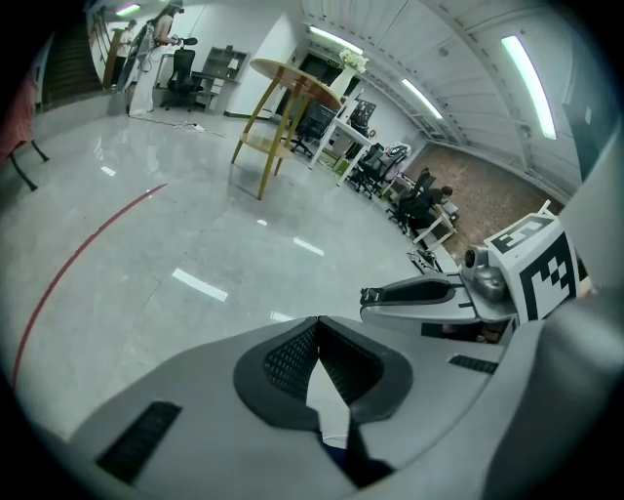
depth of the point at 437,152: 3.27 metres
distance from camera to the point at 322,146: 1.74 metres
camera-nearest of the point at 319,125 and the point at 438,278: the point at 438,278
